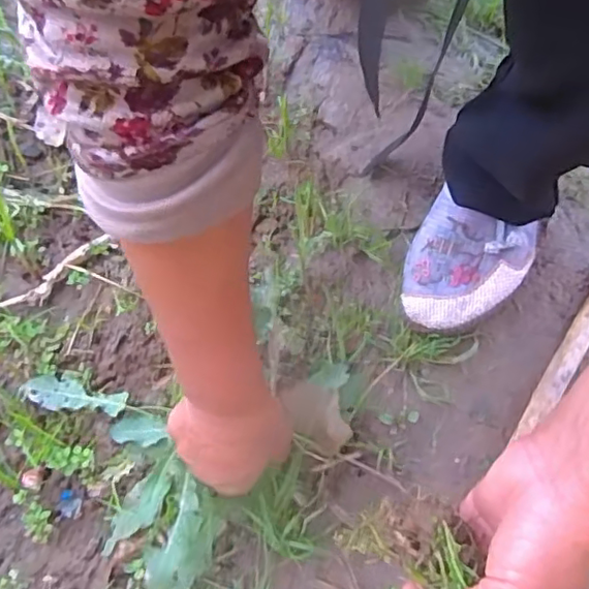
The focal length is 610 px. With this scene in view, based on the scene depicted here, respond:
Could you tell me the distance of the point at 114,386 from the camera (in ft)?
1.747

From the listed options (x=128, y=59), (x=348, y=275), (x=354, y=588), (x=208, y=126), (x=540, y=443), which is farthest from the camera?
(x=348, y=275)

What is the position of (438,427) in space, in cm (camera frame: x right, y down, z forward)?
(11.1, 10.3, 47.5)

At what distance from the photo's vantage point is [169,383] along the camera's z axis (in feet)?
1.718

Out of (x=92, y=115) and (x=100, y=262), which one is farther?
(x=100, y=262)

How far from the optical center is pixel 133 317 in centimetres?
55.7

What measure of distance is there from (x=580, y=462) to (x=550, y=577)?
0.055 metres

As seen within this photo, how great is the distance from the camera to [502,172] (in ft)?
1.353

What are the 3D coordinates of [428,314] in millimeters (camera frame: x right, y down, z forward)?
(107, 16, 494)

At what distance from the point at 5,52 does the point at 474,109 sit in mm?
528

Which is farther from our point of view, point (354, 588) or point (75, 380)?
point (75, 380)

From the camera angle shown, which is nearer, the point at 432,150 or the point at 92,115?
the point at 92,115

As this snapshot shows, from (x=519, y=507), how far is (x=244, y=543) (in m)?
0.229

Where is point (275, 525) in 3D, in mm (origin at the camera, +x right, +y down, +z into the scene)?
(-14, 165, 436)

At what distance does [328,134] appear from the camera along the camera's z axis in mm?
630

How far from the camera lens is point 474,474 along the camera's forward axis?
0.449m

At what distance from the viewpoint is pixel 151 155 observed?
9.88 inches

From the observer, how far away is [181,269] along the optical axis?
32.0cm

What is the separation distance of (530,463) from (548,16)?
0.247 meters

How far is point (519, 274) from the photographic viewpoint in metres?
0.496

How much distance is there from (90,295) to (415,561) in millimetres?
389

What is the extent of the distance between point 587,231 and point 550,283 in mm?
72

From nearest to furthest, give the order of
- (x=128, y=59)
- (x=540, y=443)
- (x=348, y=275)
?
(x=128, y=59) < (x=540, y=443) < (x=348, y=275)
